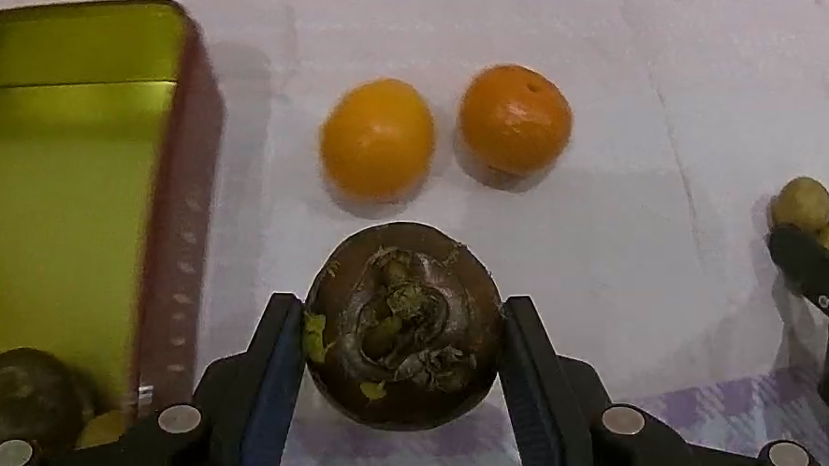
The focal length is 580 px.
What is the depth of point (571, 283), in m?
0.183
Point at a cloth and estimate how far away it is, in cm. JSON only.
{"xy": [677, 51], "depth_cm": 23.5}
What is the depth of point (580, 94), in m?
0.220
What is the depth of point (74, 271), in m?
0.175
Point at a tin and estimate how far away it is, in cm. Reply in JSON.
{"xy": [181, 182], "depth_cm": 15.6}
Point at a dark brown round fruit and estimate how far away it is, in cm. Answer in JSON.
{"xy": [403, 337], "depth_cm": 10.0}
